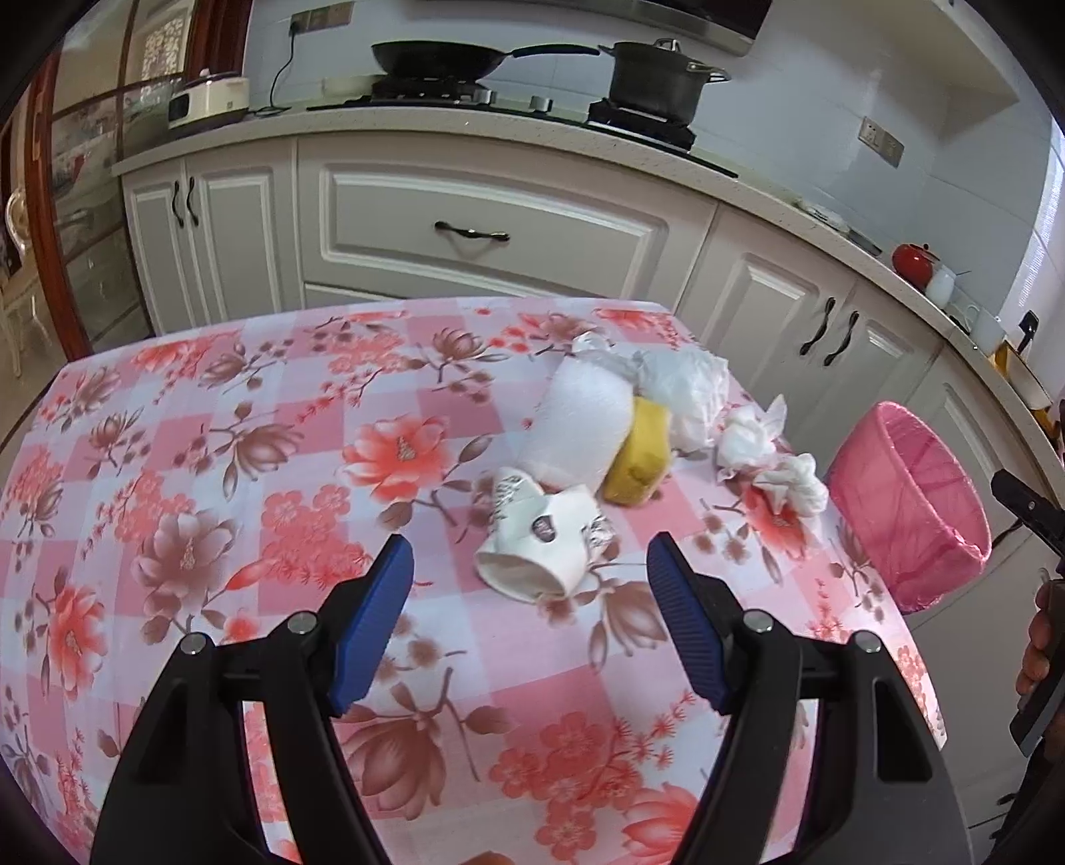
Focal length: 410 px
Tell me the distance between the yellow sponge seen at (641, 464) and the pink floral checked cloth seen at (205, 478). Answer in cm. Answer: approximately 29 cm
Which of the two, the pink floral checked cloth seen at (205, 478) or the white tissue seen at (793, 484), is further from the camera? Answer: the white tissue
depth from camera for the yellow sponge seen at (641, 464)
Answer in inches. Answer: approximately 9 in
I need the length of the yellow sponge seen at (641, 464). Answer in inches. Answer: approximately 3 in
